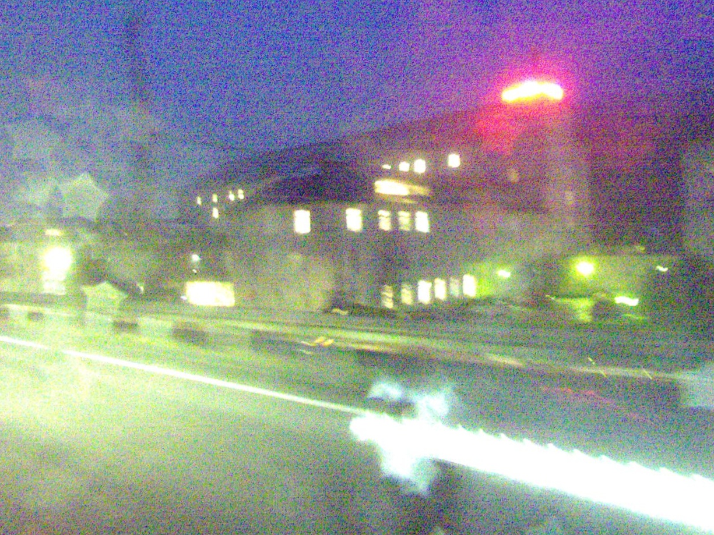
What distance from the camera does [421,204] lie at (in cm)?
5839

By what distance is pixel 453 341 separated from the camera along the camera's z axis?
636cm

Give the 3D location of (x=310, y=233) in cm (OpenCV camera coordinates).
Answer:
(-395, -279, 4909)

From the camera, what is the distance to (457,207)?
6349cm

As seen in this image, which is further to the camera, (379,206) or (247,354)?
(379,206)

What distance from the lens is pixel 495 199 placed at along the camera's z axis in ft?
241

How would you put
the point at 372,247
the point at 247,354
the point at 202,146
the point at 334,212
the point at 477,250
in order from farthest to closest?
1. the point at 477,250
2. the point at 372,247
3. the point at 334,212
4. the point at 247,354
5. the point at 202,146

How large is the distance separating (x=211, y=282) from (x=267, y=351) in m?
41.4

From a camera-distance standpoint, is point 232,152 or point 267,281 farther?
point 267,281

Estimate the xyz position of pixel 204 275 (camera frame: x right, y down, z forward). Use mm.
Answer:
(-17284, 904, 64883)

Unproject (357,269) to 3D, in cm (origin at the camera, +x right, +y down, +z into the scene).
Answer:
(-1, 13, 5132)

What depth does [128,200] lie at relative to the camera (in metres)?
44.3

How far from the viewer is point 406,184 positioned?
58.1 meters

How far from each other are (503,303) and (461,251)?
700 centimetres

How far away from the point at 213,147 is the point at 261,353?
806cm

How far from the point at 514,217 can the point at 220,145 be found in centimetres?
6076

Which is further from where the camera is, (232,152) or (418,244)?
(418,244)

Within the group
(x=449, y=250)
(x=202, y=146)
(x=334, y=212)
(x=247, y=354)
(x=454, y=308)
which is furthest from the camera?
(x=449, y=250)

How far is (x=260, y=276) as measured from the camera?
5343 centimetres

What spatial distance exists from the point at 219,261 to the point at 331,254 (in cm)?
2431

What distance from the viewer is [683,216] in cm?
7075

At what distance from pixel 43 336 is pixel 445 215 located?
53151 millimetres

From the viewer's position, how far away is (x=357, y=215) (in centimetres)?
5110
